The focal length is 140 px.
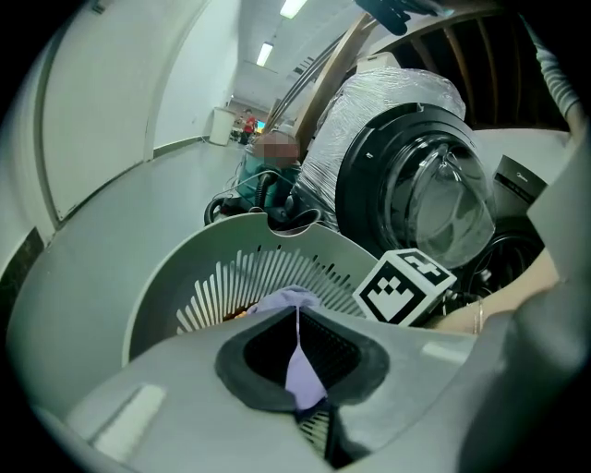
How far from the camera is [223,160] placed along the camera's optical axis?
4.591 feet

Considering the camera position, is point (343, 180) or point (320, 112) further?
point (320, 112)

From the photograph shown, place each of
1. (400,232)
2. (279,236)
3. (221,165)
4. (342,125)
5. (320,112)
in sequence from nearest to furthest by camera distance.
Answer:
(279,236) < (400,232) < (342,125) < (320,112) < (221,165)

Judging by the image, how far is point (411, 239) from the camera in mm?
274

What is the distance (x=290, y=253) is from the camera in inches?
10.54

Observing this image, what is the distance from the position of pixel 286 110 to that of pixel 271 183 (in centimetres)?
204.0

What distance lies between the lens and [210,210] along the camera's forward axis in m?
0.53

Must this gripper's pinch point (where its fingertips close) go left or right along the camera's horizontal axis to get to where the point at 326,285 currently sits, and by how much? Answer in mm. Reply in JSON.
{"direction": "right", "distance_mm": 62}

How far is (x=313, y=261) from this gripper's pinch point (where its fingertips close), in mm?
176

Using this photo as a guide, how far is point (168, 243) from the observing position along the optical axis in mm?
374

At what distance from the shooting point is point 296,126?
37.61 inches

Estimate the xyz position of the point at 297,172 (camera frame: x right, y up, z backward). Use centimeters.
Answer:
(1.2, 32.9, -64.0)

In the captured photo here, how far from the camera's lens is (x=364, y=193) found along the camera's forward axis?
284 millimetres

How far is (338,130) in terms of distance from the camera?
0.56 meters

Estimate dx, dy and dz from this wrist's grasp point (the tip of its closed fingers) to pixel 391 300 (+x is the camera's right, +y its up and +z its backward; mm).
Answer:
(85, -6, -2)

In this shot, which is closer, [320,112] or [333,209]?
[333,209]

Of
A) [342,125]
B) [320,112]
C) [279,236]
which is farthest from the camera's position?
[320,112]

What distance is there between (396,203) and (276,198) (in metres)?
0.54

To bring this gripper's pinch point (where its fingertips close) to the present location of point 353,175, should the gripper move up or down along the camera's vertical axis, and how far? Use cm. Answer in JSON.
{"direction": "up", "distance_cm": 19.5}

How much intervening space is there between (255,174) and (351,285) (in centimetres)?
57.3

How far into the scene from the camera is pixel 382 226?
0.30m

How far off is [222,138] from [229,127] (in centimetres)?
25.7

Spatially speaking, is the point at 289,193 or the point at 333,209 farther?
the point at 289,193

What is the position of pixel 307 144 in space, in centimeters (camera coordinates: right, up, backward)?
(9.5, 77.0, -99.4)

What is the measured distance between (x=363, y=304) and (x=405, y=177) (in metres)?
0.27

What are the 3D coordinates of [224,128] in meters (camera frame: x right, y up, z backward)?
(-1.331, 2.095, -2.047)

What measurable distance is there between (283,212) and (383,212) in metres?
0.51
